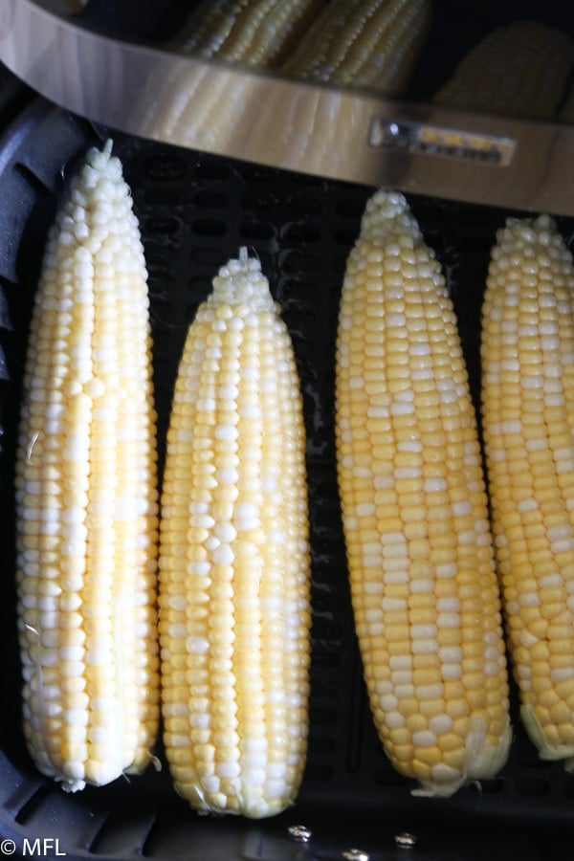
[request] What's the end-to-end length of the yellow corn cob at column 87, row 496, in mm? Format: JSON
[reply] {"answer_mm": 195}
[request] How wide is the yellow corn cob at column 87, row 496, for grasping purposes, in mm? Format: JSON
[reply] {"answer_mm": 41}
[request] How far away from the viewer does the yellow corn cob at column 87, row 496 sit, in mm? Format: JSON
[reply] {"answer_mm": 409}
